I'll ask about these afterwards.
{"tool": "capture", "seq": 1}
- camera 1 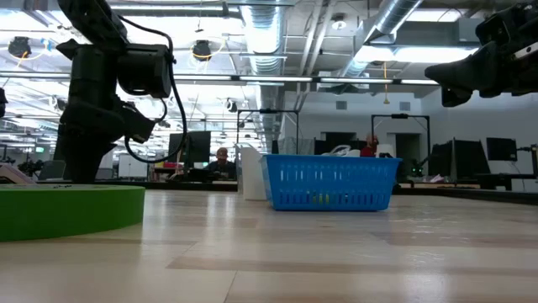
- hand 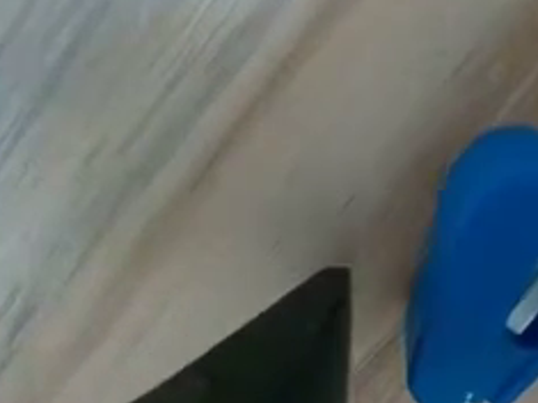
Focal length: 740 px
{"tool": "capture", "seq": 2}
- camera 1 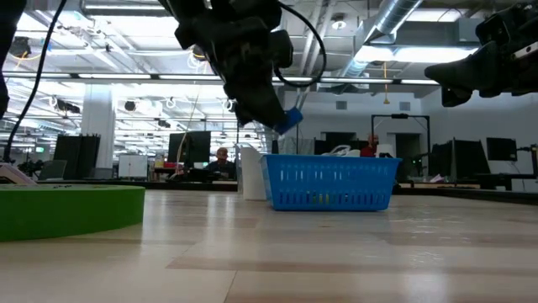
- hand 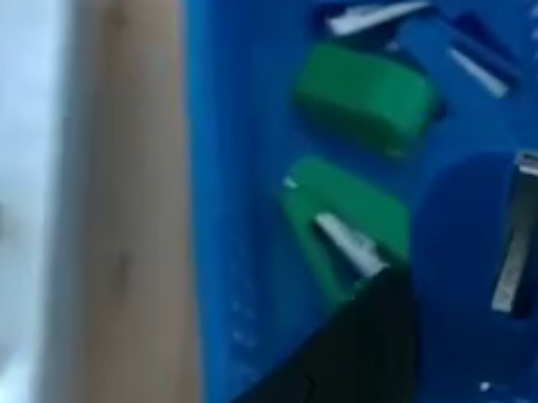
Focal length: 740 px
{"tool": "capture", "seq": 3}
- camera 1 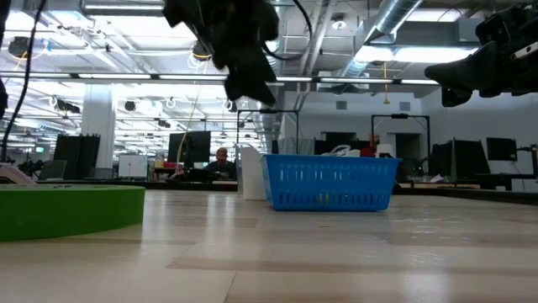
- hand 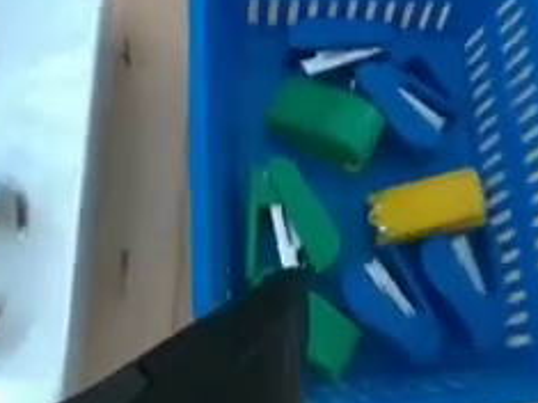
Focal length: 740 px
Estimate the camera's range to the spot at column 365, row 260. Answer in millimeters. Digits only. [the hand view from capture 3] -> 251
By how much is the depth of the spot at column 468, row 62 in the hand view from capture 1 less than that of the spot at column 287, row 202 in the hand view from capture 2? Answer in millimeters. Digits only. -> 94
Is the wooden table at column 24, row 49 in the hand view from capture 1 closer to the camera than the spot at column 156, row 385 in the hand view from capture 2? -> yes
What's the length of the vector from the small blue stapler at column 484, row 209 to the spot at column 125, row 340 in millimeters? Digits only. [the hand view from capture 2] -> 131
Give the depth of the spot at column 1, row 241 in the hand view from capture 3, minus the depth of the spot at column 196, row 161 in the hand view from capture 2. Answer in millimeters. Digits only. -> 86
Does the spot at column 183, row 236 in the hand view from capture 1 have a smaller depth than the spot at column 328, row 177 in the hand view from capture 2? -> yes
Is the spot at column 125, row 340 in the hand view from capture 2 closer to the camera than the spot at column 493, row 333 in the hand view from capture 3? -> yes
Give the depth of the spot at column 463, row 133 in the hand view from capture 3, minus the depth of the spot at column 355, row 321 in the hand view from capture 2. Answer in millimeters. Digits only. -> 181
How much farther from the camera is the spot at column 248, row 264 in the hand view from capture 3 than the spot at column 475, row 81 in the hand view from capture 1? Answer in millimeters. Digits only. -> 136
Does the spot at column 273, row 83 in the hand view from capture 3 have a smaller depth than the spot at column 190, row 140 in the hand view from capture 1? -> no
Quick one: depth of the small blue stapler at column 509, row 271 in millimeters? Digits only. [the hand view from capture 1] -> 95
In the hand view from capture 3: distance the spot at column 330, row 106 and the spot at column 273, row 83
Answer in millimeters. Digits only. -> 31
